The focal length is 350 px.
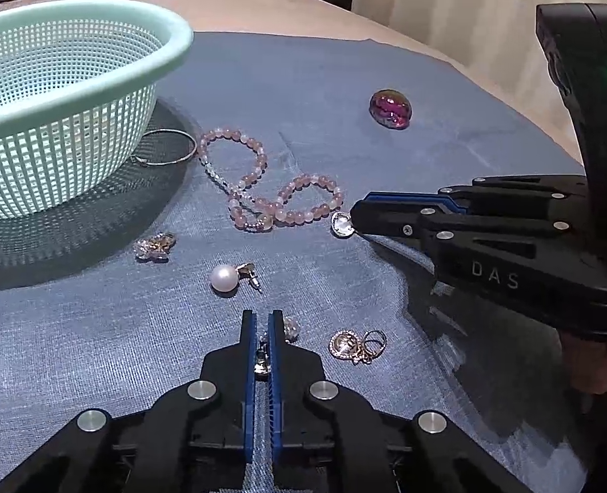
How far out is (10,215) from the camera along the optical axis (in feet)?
0.410

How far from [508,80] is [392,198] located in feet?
3.940

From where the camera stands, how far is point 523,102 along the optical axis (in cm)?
97.7

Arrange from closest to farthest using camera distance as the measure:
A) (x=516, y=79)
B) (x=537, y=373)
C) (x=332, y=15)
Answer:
(x=537, y=373) → (x=332, y=15) → (x=516, y=79)

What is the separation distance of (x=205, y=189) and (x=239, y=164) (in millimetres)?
33

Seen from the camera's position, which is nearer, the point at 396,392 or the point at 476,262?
the point at 476,262

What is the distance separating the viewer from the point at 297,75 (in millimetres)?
341

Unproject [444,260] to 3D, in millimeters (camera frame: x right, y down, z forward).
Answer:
(54, 6, 127)

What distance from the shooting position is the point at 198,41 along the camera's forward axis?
0.356m

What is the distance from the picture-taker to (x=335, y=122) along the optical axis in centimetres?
28.4

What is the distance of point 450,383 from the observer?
14.3cm

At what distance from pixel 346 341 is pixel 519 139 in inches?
17.39

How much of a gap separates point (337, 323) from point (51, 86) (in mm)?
268

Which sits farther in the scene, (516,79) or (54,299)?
(516,79)

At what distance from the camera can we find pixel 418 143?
300 millimetres

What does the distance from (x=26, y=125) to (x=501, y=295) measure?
0.169 metres

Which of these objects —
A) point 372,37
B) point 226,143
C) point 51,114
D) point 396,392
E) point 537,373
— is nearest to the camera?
point 51,114

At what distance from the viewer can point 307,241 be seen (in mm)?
181

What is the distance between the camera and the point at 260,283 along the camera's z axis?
155 mm

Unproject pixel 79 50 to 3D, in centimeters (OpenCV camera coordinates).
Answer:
(-16.7, -15.1, 19.8)

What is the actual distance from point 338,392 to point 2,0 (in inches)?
54.70

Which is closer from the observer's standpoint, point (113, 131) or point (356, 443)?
point (356, 443)

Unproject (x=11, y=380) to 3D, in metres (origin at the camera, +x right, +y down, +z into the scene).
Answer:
(-0.107, 0.053, 0.091)
